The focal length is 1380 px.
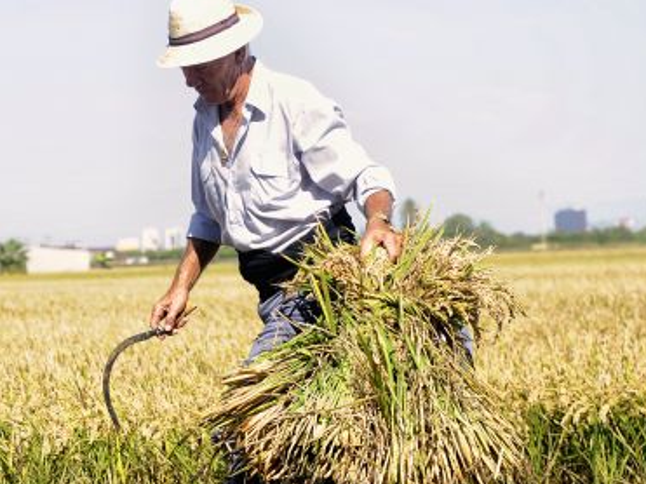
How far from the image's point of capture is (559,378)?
7506 millimetres

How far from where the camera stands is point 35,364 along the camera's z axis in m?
9.66

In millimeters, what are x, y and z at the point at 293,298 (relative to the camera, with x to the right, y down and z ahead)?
(-115, 220, 5343)

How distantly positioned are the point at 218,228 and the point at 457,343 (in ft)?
4.44

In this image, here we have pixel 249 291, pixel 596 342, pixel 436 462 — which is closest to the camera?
pixel 436 462

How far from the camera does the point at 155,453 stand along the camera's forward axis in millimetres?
6848

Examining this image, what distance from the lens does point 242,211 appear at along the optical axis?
559cm

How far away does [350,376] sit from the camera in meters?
4.92

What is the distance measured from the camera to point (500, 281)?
5.36 meters

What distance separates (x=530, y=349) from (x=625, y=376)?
236 cm

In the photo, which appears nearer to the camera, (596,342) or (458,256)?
(458,256)

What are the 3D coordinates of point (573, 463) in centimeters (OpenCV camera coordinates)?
(128, 114, 714)

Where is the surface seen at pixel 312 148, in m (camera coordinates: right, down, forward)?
(-0.04, -0.37, 5.45)

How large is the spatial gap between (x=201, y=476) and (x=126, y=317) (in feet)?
44.5

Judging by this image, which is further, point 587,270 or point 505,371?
point 587,270

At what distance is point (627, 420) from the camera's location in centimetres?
703

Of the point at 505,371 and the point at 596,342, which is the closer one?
the point at 505,371

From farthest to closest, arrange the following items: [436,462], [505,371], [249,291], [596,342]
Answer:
[249,291] > [596,342] > [505,371] > [436,462]

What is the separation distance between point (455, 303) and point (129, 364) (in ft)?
17.5

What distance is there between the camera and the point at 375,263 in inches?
200

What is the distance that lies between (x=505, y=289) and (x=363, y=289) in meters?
0.59

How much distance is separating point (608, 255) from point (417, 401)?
6603cm

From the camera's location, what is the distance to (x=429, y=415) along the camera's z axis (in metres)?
4.89
